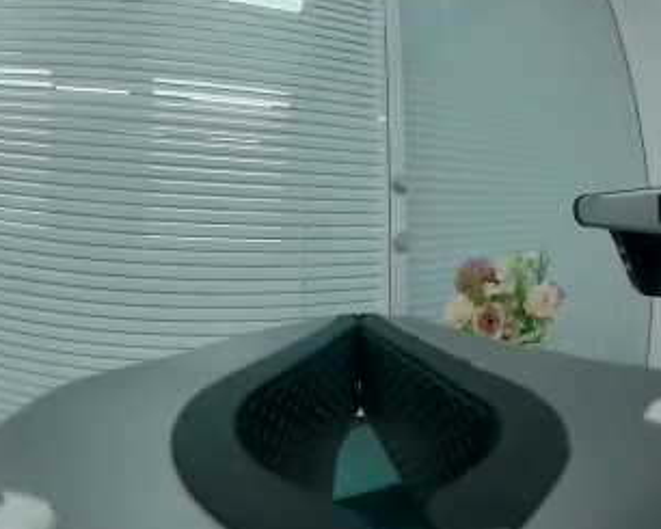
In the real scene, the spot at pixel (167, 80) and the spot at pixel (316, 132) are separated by 11 inches, point to point.
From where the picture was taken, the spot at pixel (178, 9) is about 17 inches away.
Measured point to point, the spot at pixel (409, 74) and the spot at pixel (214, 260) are 21 inches apart.
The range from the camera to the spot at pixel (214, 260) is 21 inches.
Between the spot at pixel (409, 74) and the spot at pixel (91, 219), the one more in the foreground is the spot at pixel (91, 219).
